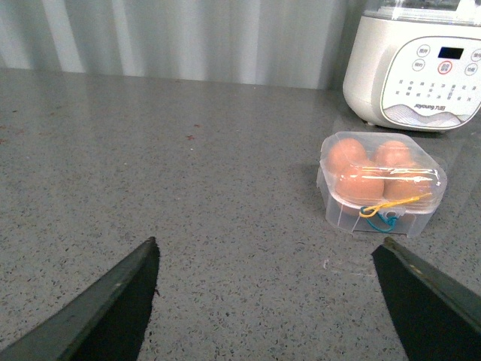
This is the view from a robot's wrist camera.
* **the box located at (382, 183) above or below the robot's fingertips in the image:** Above.
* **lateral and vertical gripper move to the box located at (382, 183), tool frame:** Right by 12 cm and down by 6 cm.
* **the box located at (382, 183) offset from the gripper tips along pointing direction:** 15 cm.
